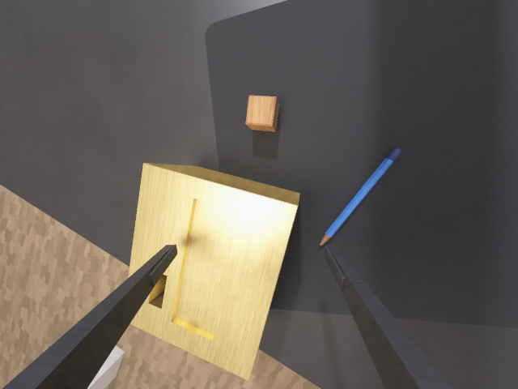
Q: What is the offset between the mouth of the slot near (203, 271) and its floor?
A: 0.004 meters
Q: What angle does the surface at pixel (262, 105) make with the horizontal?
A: 0 deg
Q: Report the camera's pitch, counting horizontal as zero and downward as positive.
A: 76 deg
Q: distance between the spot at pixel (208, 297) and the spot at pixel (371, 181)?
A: 0.174 meters
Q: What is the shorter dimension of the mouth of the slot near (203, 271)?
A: 0.038 meters
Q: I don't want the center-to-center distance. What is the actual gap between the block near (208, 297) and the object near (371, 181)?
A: 0.032 meters
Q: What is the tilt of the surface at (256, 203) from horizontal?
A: 0 deg
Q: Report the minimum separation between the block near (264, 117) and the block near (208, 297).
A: 0.053 meters
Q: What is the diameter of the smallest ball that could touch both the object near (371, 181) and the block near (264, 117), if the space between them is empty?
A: 0.101 meters
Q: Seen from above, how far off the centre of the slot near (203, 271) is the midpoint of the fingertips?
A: 0.042 meters
